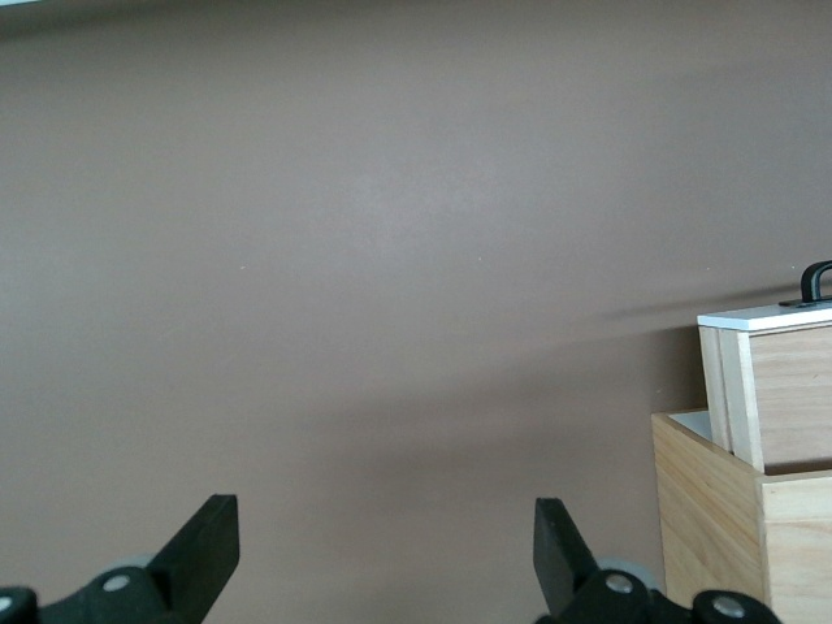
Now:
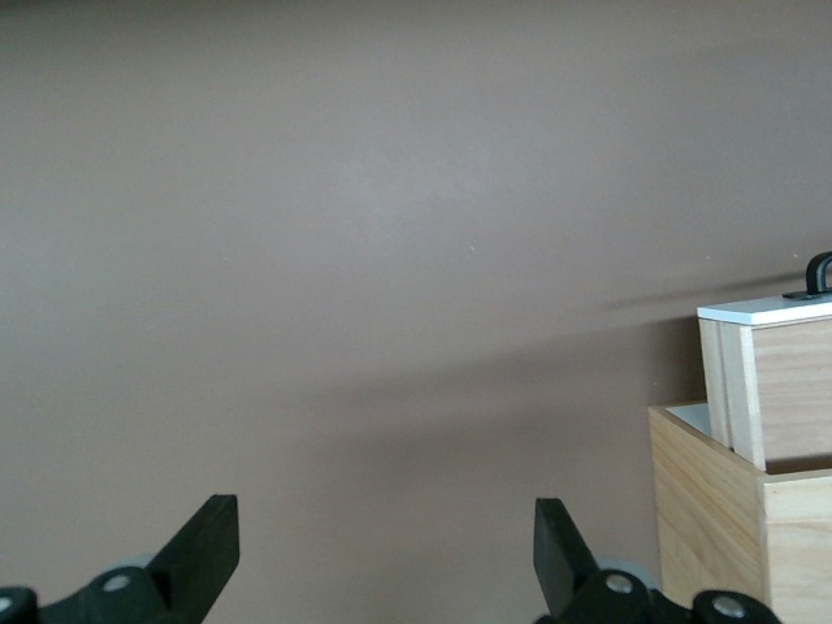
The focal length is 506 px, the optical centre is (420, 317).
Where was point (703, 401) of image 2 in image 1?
[705, 407]
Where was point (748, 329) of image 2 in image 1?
[745, 335]
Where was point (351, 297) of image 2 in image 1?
[362, 304]
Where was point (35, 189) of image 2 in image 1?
[62, 199]
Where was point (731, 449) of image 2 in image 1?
[731, 452]
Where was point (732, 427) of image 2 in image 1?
[732, 430]
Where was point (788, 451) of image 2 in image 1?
[787, 455]
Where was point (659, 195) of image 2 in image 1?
[660, 208]
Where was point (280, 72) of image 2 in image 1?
[296, 90]
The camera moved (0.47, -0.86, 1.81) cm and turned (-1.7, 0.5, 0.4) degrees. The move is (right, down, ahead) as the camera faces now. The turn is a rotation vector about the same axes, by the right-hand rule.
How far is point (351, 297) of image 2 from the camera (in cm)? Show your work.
Match in image 1: (362, 304)
Lens distortion: small
With the camera's turn undone = (362, 304) rotated by (1.7, -0.5, -0.4) degrees = (357, 289)
Parallax in y = 289 - 297 = -8 px, too small to triangulate
Estimated depth ≈ 56.1 cm
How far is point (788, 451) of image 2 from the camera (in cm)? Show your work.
Match in image 1: (787, 455)
Lens distortion: small
With the camera's turn undone = (787, 455) rotated by (1.7, -0.5, -0.4) degrees = (778, 436)
Parallax in y = 436 - 451 = -15 px
Pixels from centre = 436 - 317 = 119 px
Depth = (focal length × move down - pixels from centre × move ahead) / parallax = (506 × (-0.86) - 119 × 1.81) / (-15) = (-435.16 - 215.39) / (-15) = -650.55 / (-15) = 43.4 cm
